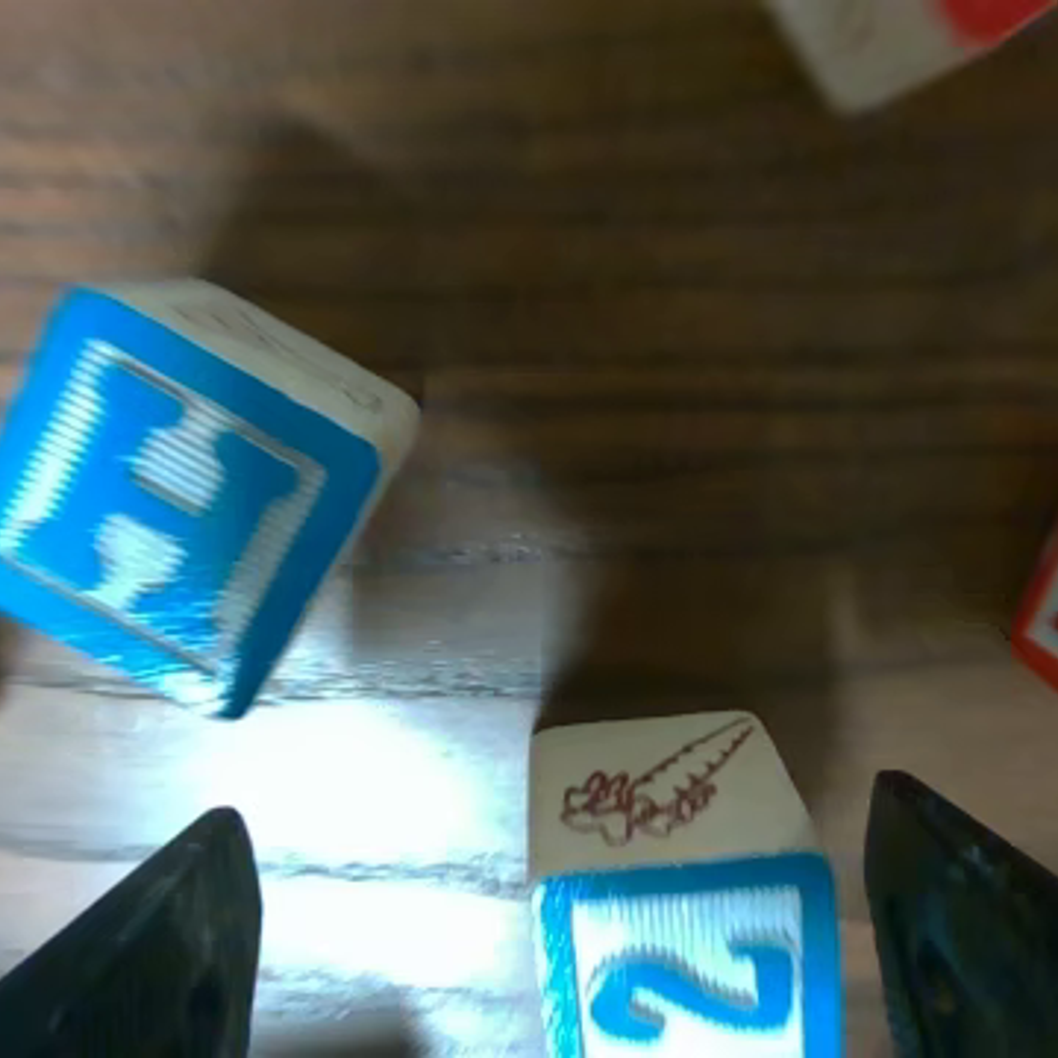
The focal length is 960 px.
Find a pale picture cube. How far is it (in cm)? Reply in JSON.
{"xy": [689, 938], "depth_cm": 9.4}
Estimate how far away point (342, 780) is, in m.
0.123
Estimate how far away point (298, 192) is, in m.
0.105
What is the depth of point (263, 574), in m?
0.084
